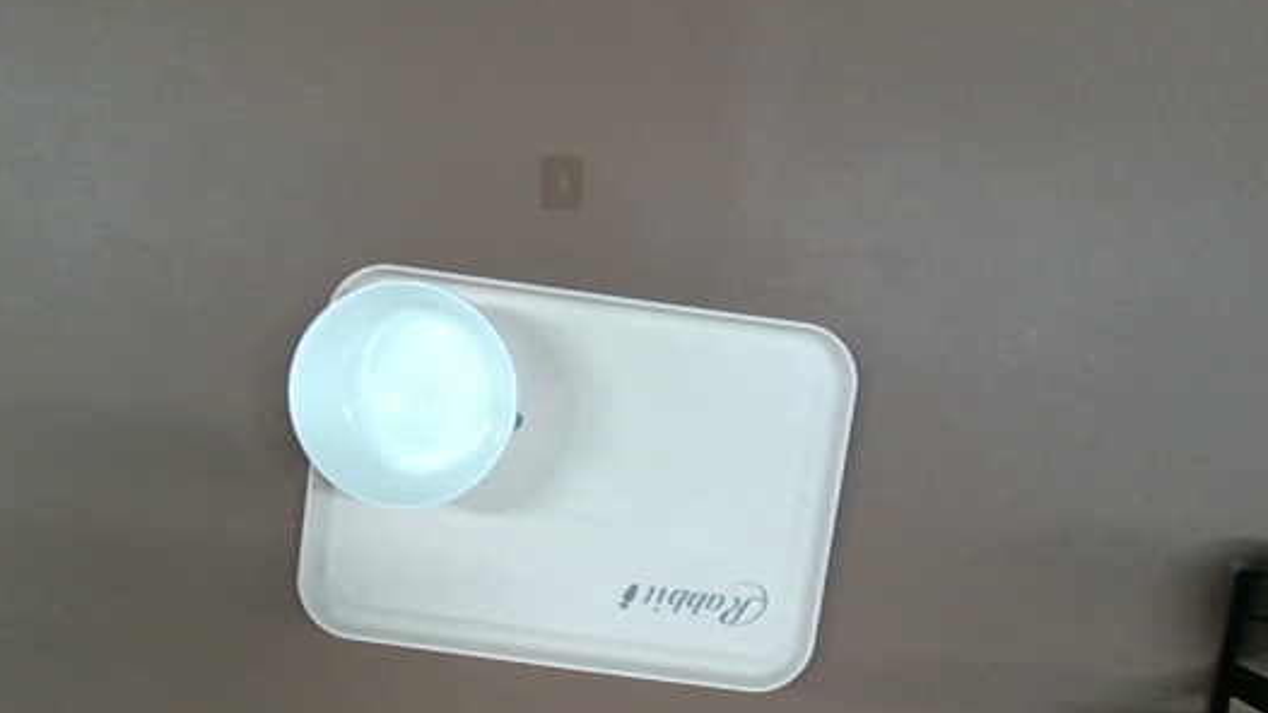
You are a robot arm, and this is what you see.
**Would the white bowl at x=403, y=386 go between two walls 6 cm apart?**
no

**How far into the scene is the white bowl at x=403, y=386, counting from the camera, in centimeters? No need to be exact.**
It's roughly 53 cm from the lens.

